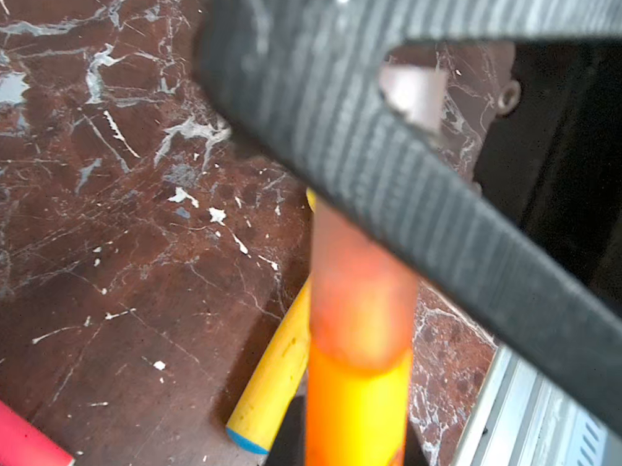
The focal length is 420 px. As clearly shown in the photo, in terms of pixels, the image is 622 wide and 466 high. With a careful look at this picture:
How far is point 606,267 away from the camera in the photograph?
0.192 ft

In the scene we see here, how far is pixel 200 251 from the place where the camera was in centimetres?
25.5

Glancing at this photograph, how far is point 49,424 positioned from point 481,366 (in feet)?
0.91

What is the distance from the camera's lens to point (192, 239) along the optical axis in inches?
10.03

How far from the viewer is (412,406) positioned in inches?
11.47

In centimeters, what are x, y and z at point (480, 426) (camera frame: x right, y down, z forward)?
(12.5, 13.0, 31.2)

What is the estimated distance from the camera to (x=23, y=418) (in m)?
0.20

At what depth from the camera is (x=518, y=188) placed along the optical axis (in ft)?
0.25

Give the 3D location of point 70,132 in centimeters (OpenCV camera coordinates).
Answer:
(-13.2, -5.3, 23.9)

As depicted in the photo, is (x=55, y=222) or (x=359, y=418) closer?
(x=359, y=418)

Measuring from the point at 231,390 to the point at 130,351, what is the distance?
0.06 meters

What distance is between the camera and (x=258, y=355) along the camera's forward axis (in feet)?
0.83

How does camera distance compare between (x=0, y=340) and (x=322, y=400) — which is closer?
(x=322, y=400)

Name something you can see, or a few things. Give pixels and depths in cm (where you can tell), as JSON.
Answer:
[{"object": "orange pen", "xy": [356, 423], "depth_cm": 6.4}, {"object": "pale pinkish pen cap", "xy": [359, 293]}]

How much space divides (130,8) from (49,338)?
195mm

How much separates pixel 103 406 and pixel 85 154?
0.12 metres

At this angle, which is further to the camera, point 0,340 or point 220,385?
point 220,385

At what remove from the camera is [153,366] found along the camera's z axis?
0.23m
